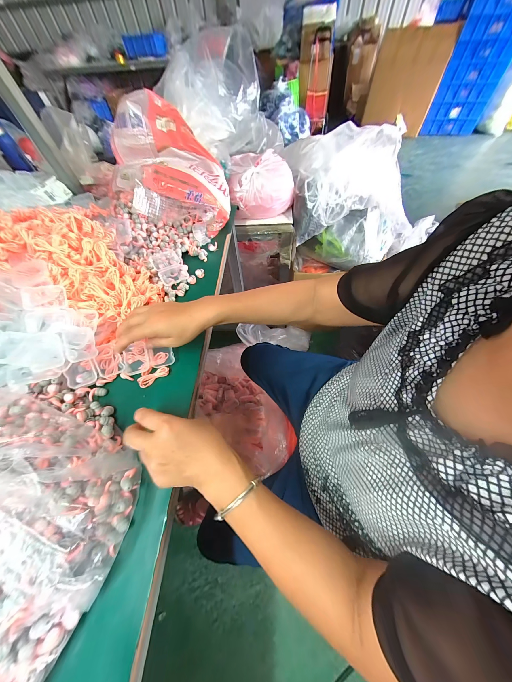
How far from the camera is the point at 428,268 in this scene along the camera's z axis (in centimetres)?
23.2

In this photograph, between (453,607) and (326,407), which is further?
(326,407)

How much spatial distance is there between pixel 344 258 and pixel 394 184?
46.8cm

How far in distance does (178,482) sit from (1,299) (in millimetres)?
464

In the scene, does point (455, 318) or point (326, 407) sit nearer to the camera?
point (455, 318)

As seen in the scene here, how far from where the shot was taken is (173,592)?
0.711m

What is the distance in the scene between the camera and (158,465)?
232mm

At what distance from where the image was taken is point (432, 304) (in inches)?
9.27

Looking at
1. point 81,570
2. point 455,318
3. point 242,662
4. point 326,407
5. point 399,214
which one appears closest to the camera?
point 455,318

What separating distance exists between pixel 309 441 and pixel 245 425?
40.7cm

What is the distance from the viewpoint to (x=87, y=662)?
0.213 meters

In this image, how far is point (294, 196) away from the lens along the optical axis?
2.330 feet

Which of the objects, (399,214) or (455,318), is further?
(399,214)

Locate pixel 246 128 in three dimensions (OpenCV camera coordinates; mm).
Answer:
(-33, -769, 788)

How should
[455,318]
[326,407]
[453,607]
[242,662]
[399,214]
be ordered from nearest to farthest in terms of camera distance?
1. [453,607]
2. [455,318]
3. [326,407]
4. [242,662]
5. [399,214]

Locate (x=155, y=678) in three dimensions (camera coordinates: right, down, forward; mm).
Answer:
(-286, 962, 622)

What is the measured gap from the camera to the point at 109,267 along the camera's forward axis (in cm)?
43.5

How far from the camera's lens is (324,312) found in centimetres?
36.4

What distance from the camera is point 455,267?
21.2 centimetres

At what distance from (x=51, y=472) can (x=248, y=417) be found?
0.554m

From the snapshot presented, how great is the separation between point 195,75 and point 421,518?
1154mm

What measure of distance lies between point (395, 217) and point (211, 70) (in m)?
0.831

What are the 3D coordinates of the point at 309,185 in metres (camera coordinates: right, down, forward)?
(0.173, -0.508, 0.712)
